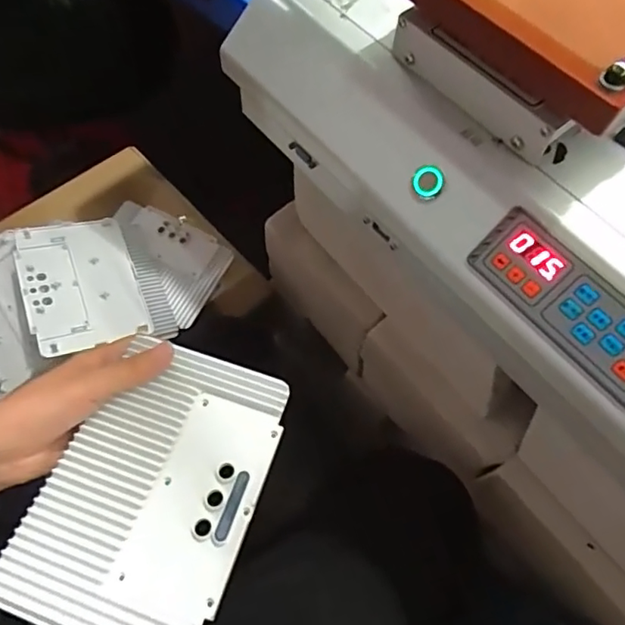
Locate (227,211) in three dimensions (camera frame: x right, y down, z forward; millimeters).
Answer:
(-188, -226, 1164)

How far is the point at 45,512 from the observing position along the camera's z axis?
355 mm

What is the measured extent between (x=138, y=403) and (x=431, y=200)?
247 mm

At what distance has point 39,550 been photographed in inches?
13.58

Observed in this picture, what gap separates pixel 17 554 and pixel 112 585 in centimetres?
6.1

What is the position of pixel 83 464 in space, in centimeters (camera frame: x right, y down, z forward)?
(-15.4, 9.9, 37.3)

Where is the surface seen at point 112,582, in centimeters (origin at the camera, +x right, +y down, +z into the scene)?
(-12.1, 15.9, 34.2)

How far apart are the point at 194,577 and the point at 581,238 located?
0.977 ft

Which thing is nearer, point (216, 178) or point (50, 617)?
point (50, 617)

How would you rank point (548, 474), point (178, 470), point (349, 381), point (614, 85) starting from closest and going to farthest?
point (614, 85) < point (178, 470) < point (548, 474) < point (349, 381)

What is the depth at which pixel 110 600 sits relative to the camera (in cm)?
33.6

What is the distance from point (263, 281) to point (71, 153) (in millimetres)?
518

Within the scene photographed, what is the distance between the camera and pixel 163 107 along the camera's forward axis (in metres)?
0.87

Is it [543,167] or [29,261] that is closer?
[543,167]

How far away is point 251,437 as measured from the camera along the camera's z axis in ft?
1.28

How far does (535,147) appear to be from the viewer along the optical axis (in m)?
0.30

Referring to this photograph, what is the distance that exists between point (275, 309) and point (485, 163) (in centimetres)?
51.6

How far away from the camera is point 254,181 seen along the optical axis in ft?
3.51

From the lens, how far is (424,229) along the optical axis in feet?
1.09

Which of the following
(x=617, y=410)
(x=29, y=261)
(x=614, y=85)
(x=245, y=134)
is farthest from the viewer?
(x=245, y=134)

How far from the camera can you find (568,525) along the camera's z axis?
0.58 meters

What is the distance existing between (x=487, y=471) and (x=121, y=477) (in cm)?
41.3

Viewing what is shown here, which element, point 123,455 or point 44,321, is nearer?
point 123,455
